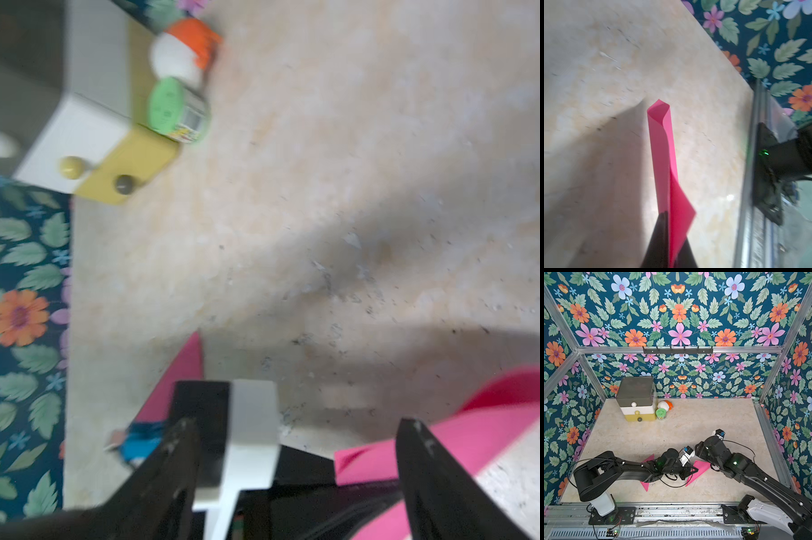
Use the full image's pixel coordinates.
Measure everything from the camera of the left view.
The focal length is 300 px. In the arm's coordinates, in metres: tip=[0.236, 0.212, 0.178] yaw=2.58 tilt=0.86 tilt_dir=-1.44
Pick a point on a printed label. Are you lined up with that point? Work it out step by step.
Printed label: at (194, 125)
Going straight down, the gripper lands at: (426, 366)
Error right in the image ≈ -0.272 m
Error up in the image ≈ 0.272 m
Image right, in the arm's axes = (cos(yaw), sin(yaw)) = (cos(2.58), sin(2.58)) = (-0.846, 0.533)
Image up, in the arm's axes = (-sin(yaw), cos(yaw)) = (-0.533, -0.846)
Move = error right × image right + error up × image up = -0.272 × (-0.846, 0.533) + 0.272 × (-0.533, -0.846) = (0.085, -0.375) m
New position = tip + move = (0.236, 0.212) + (0.085, -0.375) = (0.321, -0.163) m
Length of the move = √(0.085² + (-0.375)²) = 0.385 m
Lined up (within 0.02 m)? 0.385 ≥ 0.02, so no
